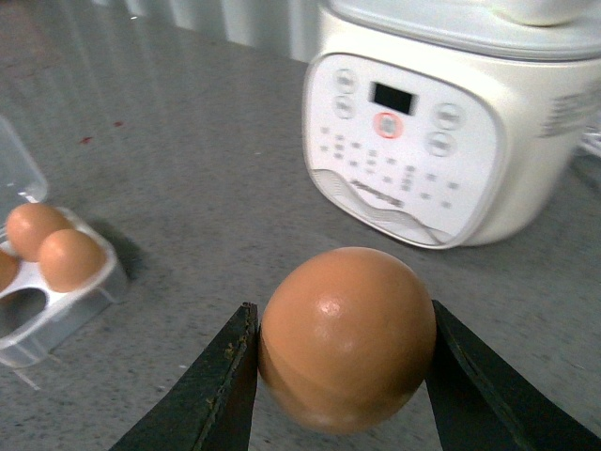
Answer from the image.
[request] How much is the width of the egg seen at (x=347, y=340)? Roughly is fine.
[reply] 4 centimetres
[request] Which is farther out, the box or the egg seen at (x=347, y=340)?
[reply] The box is further away.
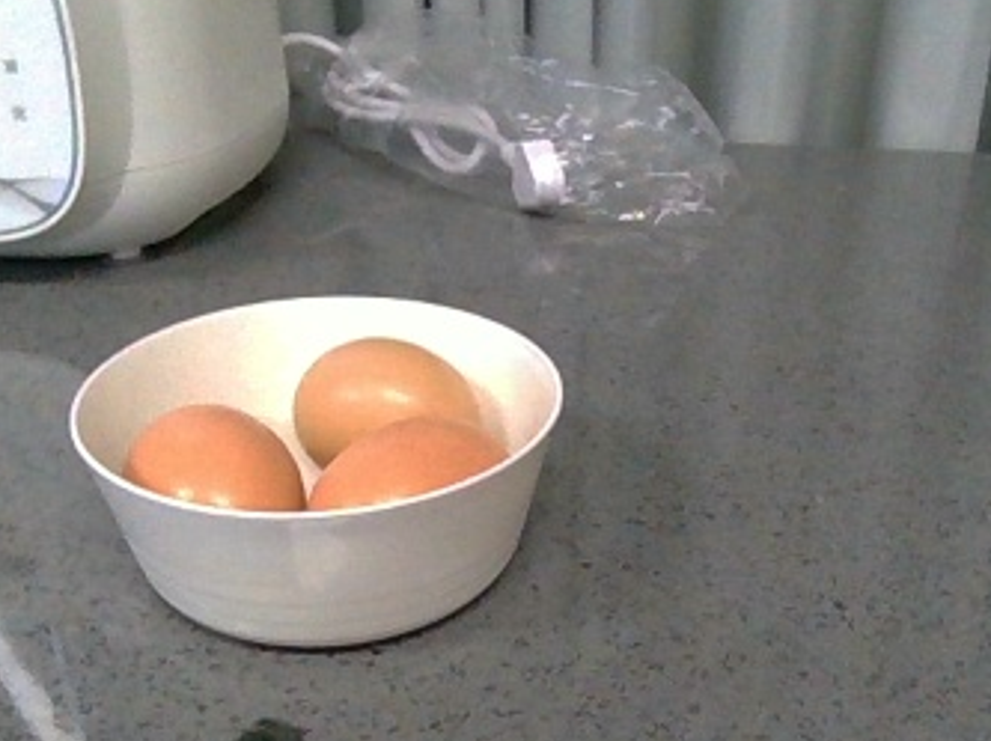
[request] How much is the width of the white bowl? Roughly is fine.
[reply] 10 centimetres
